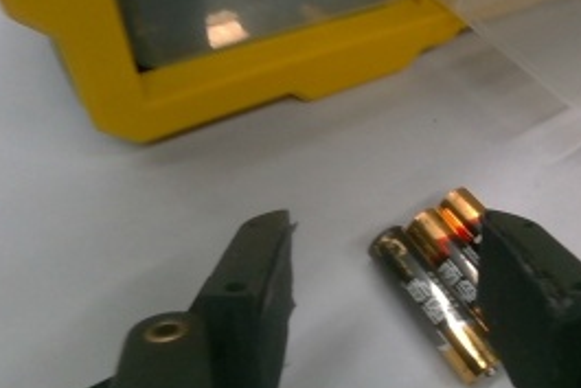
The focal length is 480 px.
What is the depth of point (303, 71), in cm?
17.9
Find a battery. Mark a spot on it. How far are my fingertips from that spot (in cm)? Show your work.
Where the fingertips would meet: pixel (380, 250), depth ~ 11.4 cm
Battery: pixel (468, 354), depth ~ 13.0 cm
Forward = object depth - fingertip depth = 13.0 - 11.4 = 1.6 cm
Right of the fingertips ~ 2.5 cm
Down from the fingertips ~ 2.9 cm
Distance = sqrt(forward**2 + right**2 + down**2) = sqrt(1.6**2 + 2.5**2 + 2.9**2) = 4.1 cm
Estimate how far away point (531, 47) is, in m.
0.173
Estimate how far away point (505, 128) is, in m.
0.197
